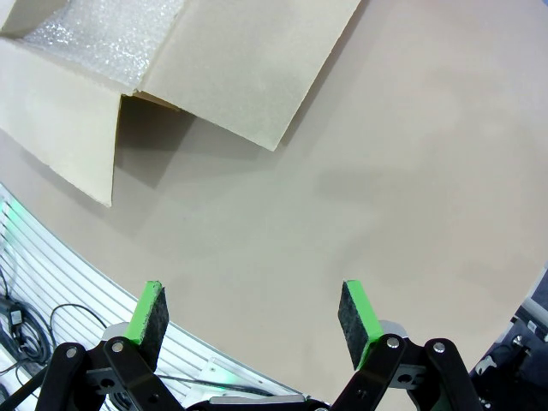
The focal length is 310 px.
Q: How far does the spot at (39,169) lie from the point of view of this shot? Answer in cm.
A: It's about 34 cm away.
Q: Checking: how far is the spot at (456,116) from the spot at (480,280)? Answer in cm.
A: Just about 18 cm.
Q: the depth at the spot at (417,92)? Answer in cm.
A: It's 26 cm away.
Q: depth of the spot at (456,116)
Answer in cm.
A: The spot at (456,116) sits about 26 cm away.
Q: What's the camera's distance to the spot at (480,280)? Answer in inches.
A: Somewhere near 11 in.
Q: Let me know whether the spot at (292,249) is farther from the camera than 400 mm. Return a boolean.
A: False
